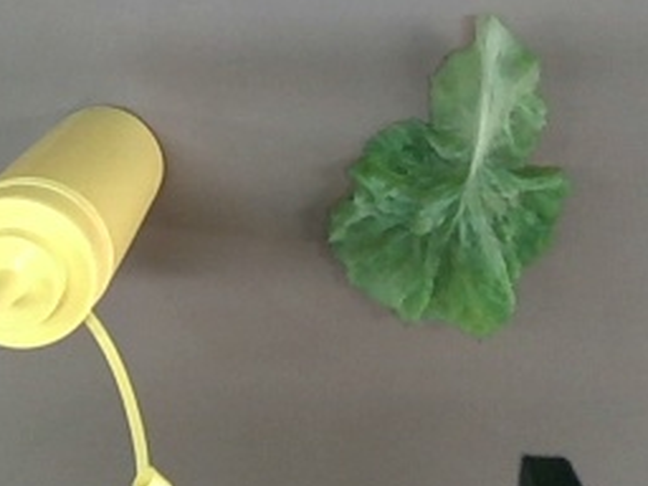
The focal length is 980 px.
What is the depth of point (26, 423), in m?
0.568
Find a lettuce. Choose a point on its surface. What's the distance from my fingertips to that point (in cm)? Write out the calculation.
Where the fingertips would meet: pixel (240, 477), depth ≈ 16.4 cm
Lettuce: pixel (456, 196), depth ≈ 51.3 cm
Forward = object depth - fingertip depth = 51.3 - 16.4 = 34.9 cm
Right of the fingertips ≈ 9.0 cm
Down from the fingertips ≈ -2.0 cm
Distance = √(forward² + right² + down²) = √(34.9² + 9.0² + (-2.0)²) = 36.1 cm
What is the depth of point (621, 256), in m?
0.539
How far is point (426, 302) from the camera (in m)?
0.533
